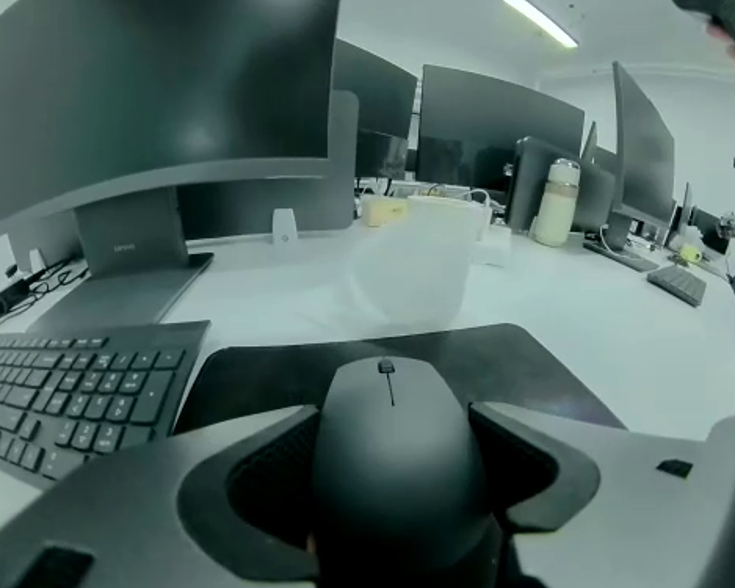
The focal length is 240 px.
Q1. Can you see the black mouse? (yes/no)
A1. Yes.

Q2. From where this photo was taken, how far away is point (541, 410)?
A2. Around 11.0 cm.

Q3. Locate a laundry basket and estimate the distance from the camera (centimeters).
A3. No laundry basket in view, so I can't say.

